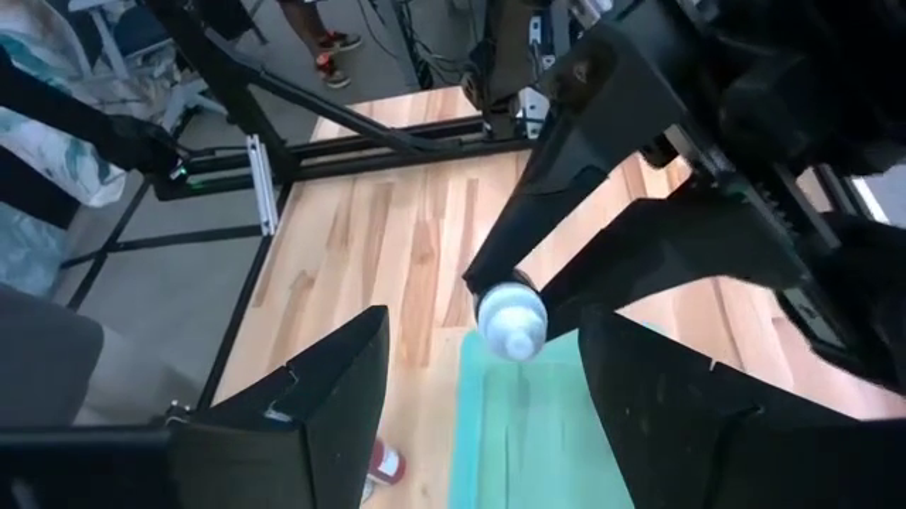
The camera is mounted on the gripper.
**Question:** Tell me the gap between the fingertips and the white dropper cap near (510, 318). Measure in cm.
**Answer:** 0.5cm

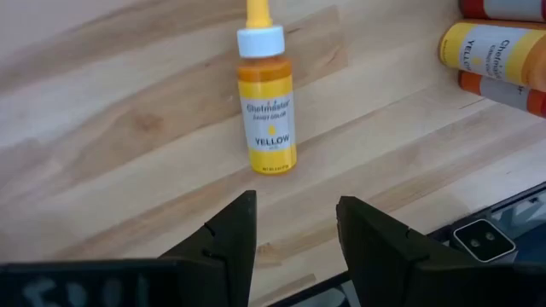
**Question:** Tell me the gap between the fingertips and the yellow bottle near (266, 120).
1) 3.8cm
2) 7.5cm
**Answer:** 2) 7.5cm

